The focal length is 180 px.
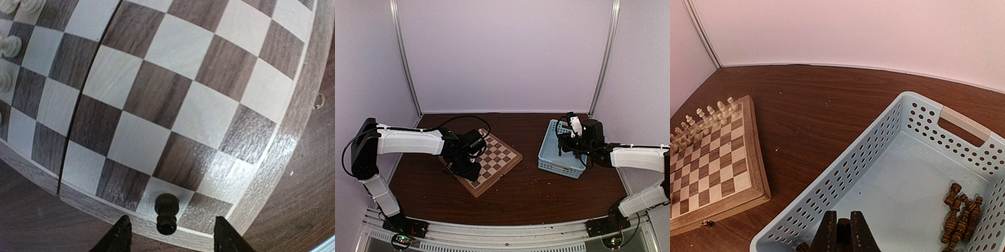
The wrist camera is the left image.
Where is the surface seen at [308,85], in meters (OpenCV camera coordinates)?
(0.096, -0.028, 0.095)

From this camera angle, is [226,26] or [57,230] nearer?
[226,26]

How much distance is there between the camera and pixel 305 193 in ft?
0.44

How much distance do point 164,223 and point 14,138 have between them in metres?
0.12

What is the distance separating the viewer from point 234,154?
10.4cm

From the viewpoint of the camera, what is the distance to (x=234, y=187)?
10.7cm

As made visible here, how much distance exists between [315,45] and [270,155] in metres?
0.09

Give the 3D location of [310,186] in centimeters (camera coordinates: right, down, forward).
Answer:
(14.3, 5.9, 13.4)

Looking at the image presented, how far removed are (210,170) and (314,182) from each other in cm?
12.7

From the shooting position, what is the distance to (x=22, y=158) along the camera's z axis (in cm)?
10.7

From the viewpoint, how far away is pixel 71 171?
10.7 cm

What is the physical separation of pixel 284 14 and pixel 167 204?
0.15 meters

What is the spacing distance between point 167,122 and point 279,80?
0.07 metres

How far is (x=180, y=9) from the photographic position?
0.292 ft

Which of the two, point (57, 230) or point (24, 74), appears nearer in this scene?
point (24, 74)

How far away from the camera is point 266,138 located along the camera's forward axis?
0.10 metres

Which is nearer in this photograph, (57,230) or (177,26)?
(177,26)

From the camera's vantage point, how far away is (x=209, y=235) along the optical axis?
115 millimetres

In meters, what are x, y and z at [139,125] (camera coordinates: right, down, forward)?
(-0.016, 0.000, 0.101)

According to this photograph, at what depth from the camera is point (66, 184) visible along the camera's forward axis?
0.356 feet

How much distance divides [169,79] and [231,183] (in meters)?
0.07
